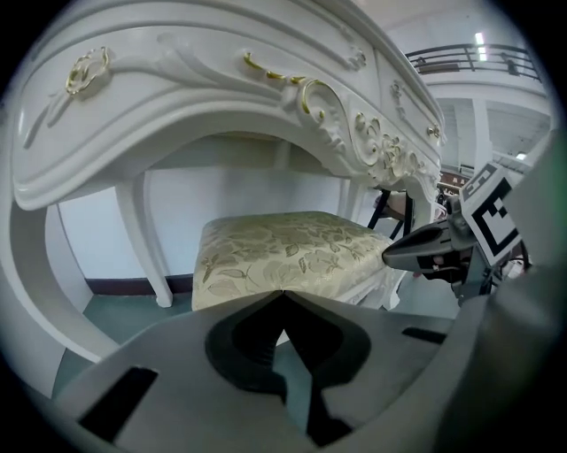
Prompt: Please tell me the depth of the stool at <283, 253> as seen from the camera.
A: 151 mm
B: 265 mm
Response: A: 151 mm

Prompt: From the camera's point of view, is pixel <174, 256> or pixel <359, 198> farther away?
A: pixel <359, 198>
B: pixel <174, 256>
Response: A: pixel <359, 198>

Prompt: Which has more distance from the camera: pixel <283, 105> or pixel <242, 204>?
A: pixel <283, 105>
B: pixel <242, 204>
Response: B: pixel <242, 204>

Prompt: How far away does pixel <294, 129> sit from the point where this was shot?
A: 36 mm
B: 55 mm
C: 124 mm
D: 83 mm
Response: D: 83 mm

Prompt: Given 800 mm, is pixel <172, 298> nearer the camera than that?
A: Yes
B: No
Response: A: Yes

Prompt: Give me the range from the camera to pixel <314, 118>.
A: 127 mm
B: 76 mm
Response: B: 76 mm

